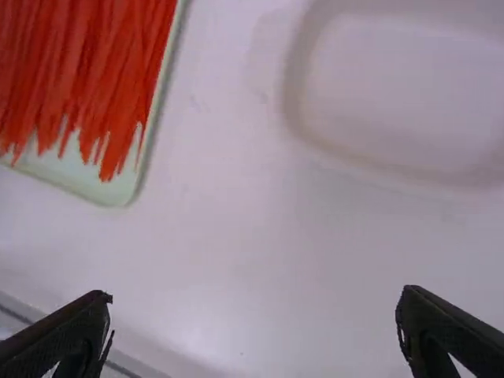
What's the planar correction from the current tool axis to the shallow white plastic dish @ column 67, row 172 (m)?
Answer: left 0.200; down 0.051
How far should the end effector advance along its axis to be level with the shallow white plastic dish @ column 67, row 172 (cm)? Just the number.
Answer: 23.2
